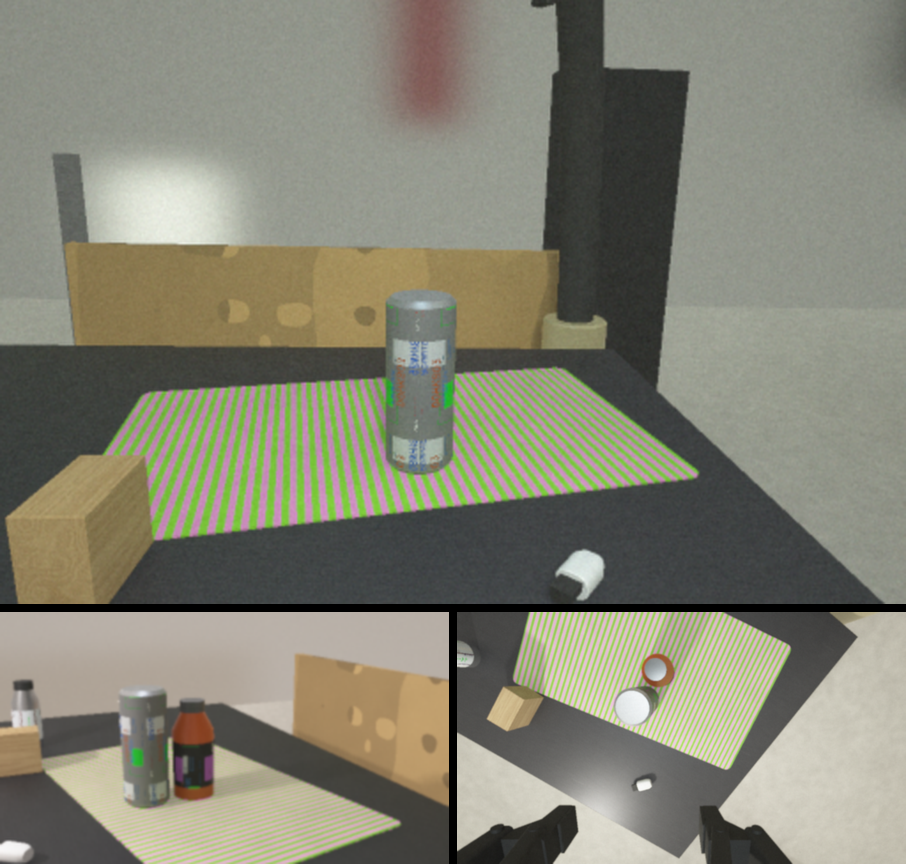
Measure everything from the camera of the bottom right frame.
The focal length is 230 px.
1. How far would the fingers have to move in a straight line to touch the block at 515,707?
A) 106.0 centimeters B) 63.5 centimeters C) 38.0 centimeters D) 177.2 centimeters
C)
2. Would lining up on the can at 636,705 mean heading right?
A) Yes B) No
B)
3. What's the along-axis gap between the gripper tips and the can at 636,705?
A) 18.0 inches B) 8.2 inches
B)
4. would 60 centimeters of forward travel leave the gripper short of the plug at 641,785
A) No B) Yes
A)
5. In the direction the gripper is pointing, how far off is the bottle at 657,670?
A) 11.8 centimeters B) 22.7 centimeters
B)
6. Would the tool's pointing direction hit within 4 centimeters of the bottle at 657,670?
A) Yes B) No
B)
